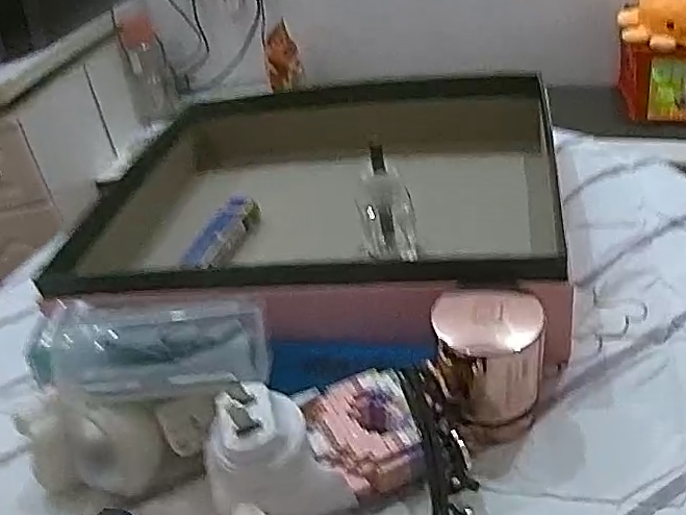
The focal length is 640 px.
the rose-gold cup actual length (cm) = 6.3
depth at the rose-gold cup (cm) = 24.7
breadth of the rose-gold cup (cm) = 3.9
